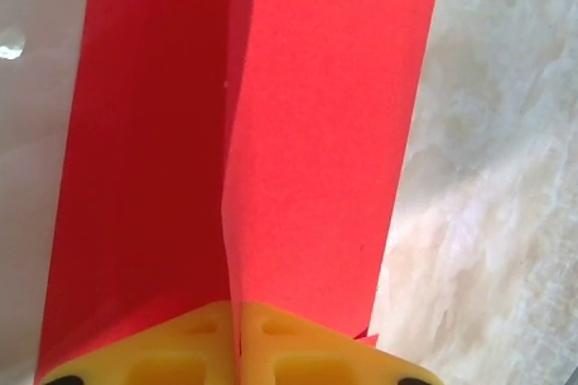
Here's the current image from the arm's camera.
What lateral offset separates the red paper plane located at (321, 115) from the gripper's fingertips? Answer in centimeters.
It's 2.0 cm right.
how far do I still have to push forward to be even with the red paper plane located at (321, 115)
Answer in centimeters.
Around 4.9 cm forward.
